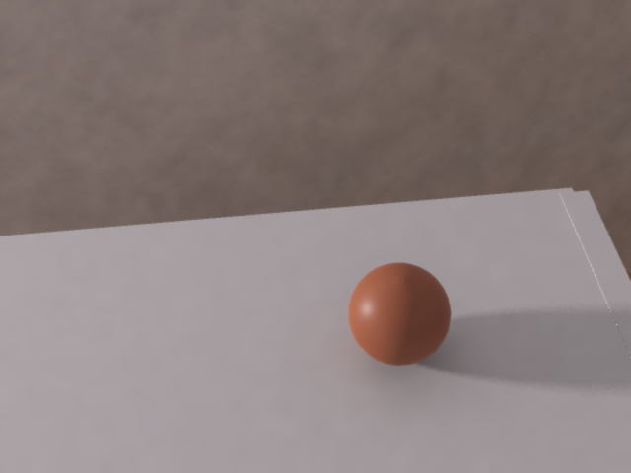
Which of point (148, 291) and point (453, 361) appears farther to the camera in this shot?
point (148, 291)

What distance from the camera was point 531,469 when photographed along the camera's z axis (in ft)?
1.133

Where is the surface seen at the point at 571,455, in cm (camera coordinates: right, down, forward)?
(10.0, 8.6, 34.9)

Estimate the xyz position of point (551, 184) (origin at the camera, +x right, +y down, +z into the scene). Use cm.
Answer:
(30.5, -6.7, 115.2)

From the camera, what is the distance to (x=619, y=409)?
1.193 ft

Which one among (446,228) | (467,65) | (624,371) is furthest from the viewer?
(467,65)

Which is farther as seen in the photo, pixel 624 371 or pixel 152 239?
pixel 152 239

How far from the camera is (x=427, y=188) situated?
1072mm

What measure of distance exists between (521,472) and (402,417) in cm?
5.1

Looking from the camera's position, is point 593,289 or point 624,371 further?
point 593,289

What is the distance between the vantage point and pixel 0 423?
1.192 ft

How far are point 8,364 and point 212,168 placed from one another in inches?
22.09

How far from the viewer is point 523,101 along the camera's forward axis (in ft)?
3.369

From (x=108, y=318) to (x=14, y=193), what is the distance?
510 mm

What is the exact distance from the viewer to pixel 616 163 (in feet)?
3.836

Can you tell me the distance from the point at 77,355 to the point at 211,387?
62 millimetres

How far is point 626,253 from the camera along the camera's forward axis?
4.368 ft

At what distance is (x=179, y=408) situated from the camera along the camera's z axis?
367 mm

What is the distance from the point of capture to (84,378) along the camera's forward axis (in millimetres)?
378

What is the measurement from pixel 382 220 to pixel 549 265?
0.083 metres

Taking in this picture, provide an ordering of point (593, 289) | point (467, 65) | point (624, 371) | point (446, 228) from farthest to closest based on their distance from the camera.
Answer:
1. point (467, 65)
2. point (446, 228)
3. point (593, 289)
4. point (624, 371)

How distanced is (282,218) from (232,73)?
1.455 feet

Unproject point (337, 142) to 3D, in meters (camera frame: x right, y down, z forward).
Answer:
(0.024, -0.102, 0.968)
